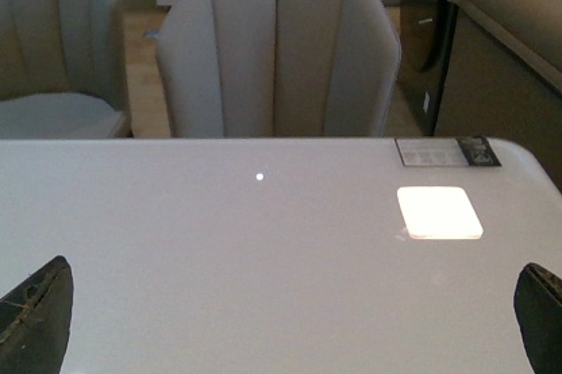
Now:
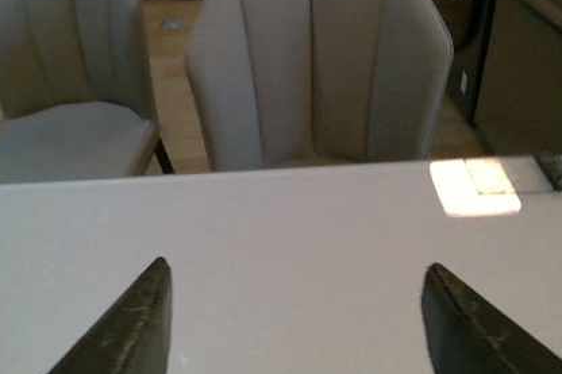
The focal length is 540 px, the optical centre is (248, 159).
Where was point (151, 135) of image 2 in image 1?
[123, 125]
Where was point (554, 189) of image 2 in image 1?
[470, 164]
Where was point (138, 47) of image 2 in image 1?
[116, 41]
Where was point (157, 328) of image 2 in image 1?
on the gripper
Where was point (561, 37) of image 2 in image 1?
[509, 57]
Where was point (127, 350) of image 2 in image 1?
on the gripper
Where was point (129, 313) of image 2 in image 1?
on the gripper
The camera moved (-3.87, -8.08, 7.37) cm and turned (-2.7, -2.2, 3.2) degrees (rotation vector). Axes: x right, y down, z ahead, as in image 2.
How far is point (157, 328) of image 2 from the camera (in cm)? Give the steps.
Match in image 1: it moves with the camera, so can't triangulate
Estimated depth ≈ 9.0 cm
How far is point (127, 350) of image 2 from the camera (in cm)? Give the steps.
Match in image 1: it moves with the camera, so can't triangulate
Estimated depth ≈ 7.5 cm
